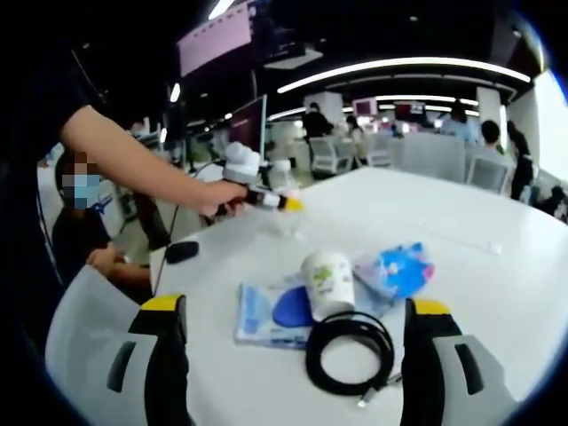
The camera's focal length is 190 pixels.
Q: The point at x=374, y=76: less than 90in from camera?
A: no
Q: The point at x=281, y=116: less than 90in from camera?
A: no
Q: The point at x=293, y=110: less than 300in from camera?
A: yes
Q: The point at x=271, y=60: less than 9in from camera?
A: no
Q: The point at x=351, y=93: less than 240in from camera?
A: yes
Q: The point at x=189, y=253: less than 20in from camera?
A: yes
